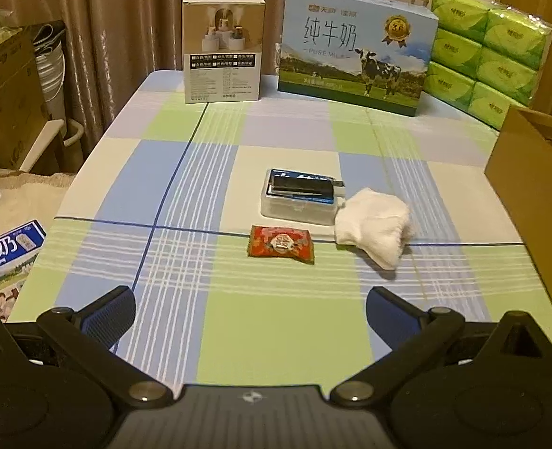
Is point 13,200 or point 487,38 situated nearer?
point 487,38

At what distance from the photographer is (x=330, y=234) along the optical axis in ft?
1.271

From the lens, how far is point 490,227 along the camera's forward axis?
416mm

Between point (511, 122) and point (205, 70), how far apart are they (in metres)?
0.488

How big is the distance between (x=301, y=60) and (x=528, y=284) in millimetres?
509

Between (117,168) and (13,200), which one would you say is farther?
(13,200)

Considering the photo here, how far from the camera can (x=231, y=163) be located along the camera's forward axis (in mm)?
461

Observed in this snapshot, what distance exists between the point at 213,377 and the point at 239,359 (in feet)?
0.087

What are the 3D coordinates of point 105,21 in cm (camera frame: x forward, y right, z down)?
(118.7, -70.7, -84.9)

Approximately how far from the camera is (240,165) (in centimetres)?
46.1

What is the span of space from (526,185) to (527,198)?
0.70 inches

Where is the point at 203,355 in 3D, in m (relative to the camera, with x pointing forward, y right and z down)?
(0.273, -0.058, 0.107)

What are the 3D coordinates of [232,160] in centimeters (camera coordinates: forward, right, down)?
(46.6, -5.7, -8.5)

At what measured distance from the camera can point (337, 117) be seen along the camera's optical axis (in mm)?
582

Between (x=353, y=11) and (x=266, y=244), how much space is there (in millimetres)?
426

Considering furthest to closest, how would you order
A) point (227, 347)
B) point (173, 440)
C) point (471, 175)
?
1. point (471, 175)
2. point (227, 347)
3. point (173, 440)

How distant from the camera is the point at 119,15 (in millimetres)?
1204

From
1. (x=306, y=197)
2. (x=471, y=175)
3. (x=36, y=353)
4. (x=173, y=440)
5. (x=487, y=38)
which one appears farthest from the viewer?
(x=487, y=38)

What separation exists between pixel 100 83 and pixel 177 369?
153.7 cm

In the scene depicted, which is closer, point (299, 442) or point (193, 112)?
point (299, 442)

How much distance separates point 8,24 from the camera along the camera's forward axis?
89.9cm

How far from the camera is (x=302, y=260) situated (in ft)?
1.178

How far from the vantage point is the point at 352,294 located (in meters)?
0.332
